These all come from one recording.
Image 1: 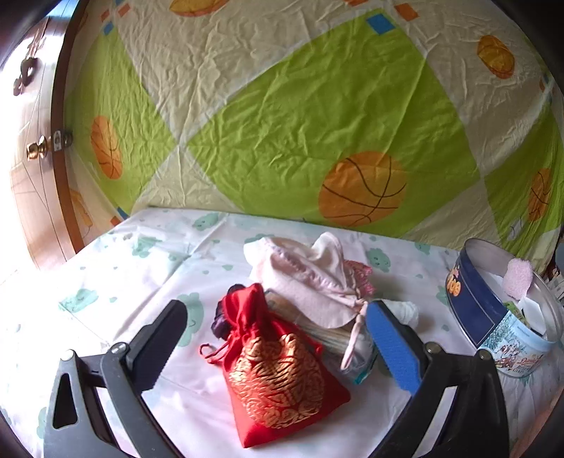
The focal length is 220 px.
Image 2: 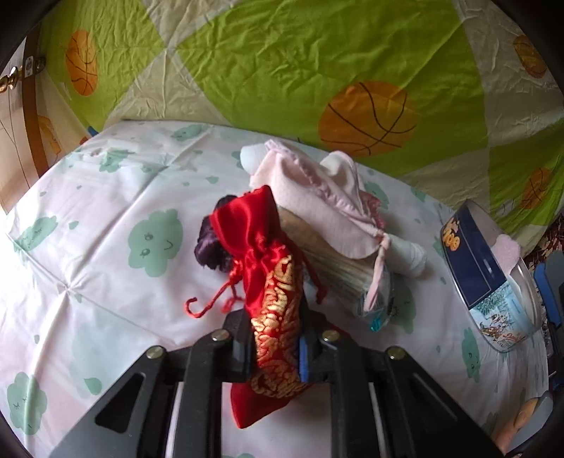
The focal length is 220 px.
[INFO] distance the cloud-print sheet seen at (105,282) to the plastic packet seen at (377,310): 0.184 metres.
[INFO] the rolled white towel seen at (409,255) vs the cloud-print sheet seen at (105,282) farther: The rolled white towel.
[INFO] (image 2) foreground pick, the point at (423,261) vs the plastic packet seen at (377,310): The plastic packet seen at (377,310).
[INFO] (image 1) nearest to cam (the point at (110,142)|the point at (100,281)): The point at (100,281).
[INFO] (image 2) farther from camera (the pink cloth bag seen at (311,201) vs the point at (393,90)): The point at (393,90).
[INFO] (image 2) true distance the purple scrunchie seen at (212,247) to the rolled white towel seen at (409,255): 0.164 metres.
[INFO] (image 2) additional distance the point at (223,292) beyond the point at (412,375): 0.082 metres.
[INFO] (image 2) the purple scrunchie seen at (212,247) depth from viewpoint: 0.129 metres.
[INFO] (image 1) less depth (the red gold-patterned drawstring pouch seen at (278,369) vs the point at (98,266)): The red gold-patterned drawstring pouch seen at (278,369).
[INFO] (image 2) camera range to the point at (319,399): 0.101 metres.
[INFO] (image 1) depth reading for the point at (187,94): 0.273 metres.
